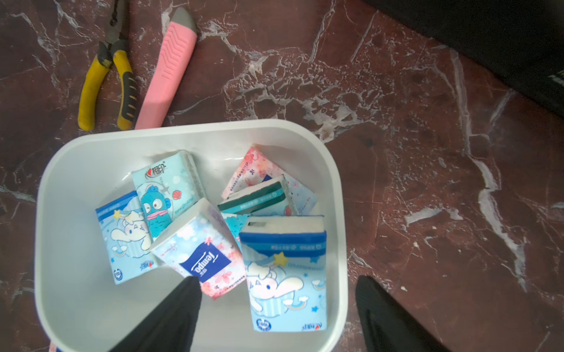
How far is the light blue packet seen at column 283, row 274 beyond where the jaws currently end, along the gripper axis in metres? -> 0.019
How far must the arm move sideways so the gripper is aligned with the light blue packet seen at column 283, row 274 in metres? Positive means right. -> 0.003
